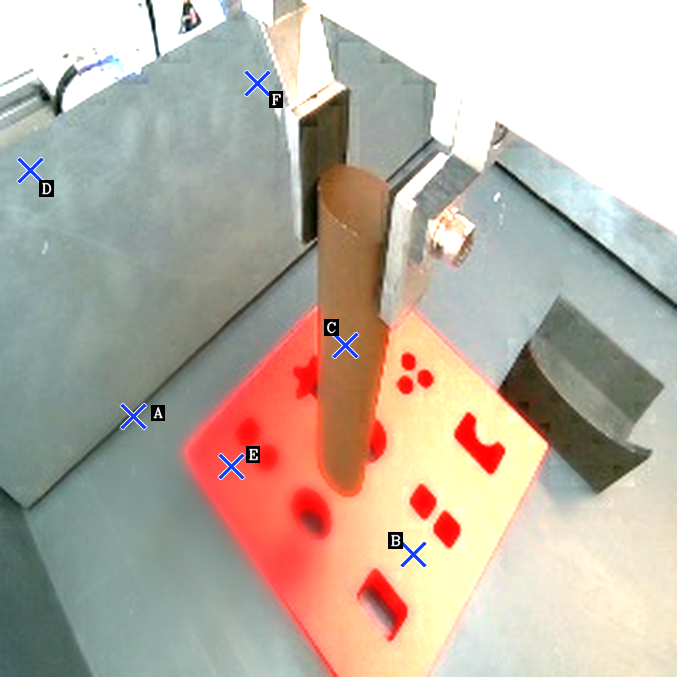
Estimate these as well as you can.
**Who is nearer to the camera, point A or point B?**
Point B

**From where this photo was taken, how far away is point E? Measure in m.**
0.352 m

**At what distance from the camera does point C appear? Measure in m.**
0.172 m

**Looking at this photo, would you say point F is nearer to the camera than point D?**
No

